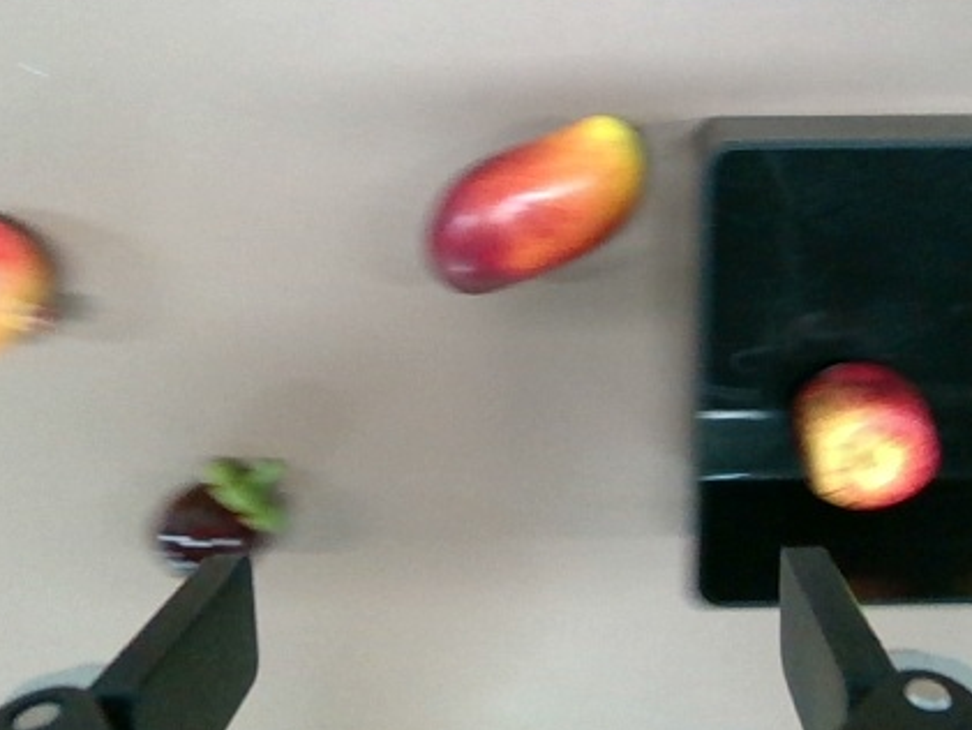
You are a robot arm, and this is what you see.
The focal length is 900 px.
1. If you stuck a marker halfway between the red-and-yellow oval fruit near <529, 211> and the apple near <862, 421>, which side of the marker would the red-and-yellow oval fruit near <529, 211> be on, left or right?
left
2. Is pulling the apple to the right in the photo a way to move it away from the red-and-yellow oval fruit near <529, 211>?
yes
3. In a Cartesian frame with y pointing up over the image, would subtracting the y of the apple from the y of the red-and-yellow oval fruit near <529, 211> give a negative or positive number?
positive
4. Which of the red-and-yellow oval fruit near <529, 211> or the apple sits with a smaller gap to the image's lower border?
the apple
